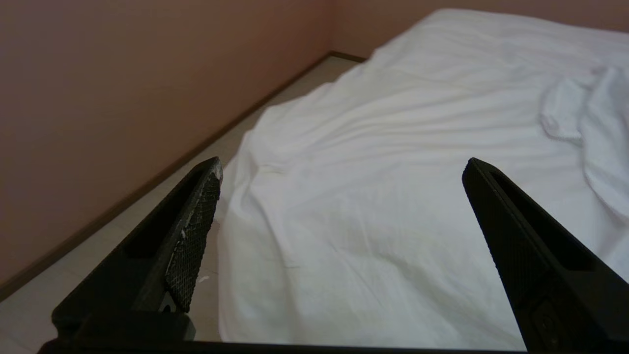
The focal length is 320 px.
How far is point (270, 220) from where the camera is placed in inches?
18.62

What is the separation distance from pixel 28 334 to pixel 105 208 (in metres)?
0.417

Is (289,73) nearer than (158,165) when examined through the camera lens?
No

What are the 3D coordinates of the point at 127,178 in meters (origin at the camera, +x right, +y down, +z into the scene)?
(-0.683, -0.010, 1.162)

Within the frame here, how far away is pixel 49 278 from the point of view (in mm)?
958

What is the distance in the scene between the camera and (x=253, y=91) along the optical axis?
176.2 cm

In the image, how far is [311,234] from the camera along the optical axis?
1.557 ft

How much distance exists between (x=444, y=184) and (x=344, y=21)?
2.306m

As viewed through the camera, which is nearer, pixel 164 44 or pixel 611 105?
pixel 611 105

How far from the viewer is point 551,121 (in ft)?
2.128

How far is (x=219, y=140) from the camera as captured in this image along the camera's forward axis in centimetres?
157.2

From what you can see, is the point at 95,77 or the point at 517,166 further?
the point at 95,77

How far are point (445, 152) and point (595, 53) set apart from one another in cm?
106.5

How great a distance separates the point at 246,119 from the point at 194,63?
19.50 inches

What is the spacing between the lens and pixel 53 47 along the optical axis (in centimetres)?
81.5

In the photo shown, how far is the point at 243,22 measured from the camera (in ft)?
4.882

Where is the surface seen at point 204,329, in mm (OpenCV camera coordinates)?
(-302, 405, 870)

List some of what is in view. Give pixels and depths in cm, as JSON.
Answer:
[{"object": "duvet", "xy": [368, 196], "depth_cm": 48.0}]
